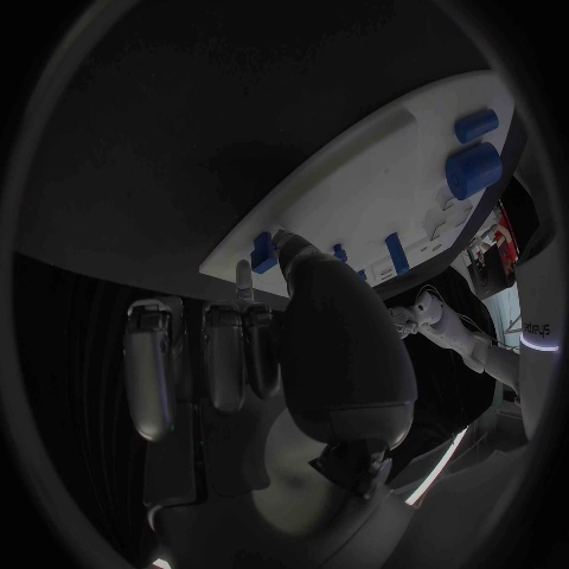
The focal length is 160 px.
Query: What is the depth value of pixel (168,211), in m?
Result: ~0.106 meters.
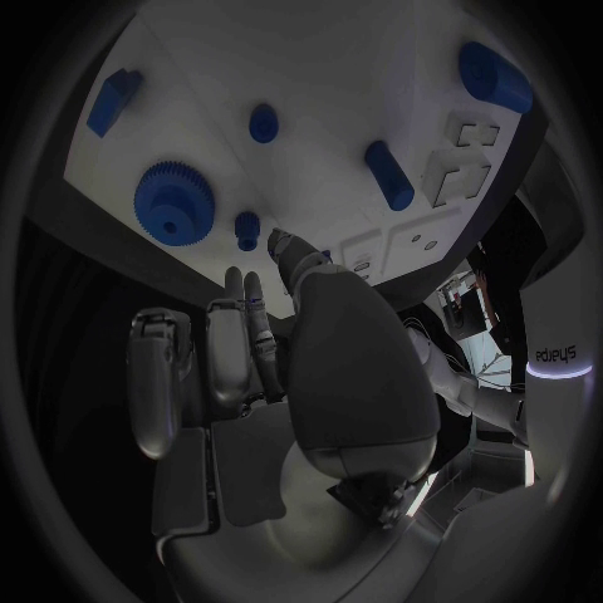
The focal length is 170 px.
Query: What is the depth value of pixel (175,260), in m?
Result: ~0.158 meters.
